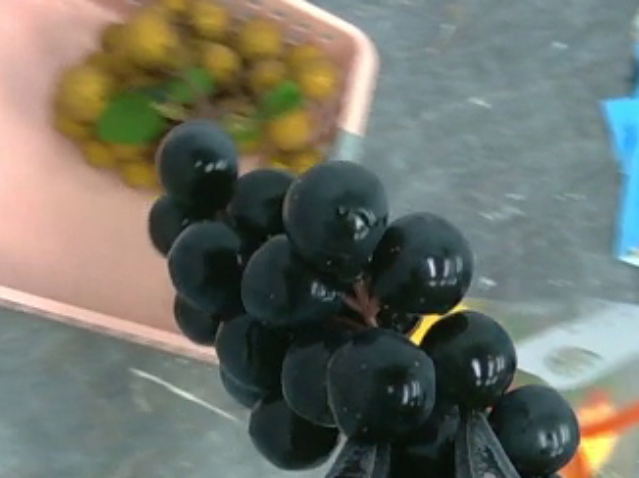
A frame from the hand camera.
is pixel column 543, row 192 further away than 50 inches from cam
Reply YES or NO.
NO

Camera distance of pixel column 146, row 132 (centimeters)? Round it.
approx. 39 centimeters

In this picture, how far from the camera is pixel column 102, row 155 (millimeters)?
approx. 438 millimeters

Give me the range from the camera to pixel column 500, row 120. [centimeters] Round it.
approx. 60 centimeters

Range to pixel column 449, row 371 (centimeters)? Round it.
approx. 13 centimeters

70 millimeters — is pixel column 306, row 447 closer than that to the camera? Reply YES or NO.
NO

